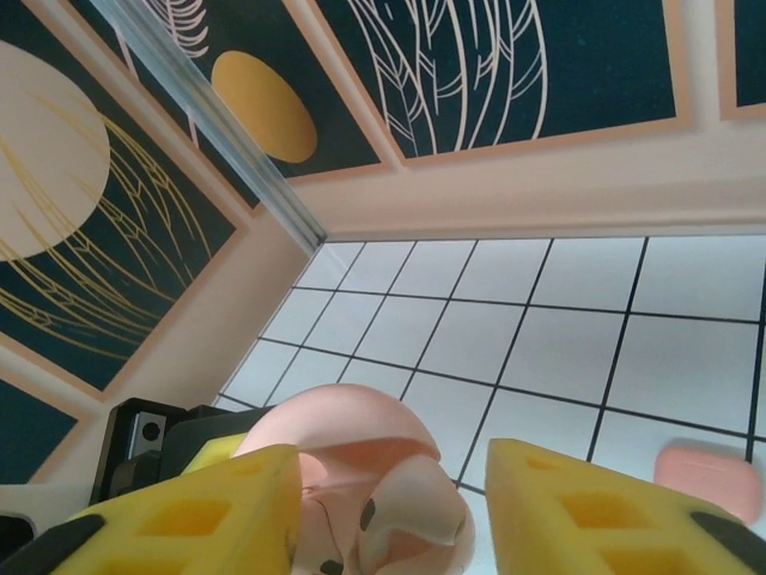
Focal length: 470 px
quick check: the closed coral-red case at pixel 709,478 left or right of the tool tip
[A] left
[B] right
B
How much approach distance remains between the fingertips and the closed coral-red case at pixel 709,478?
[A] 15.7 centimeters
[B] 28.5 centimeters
A
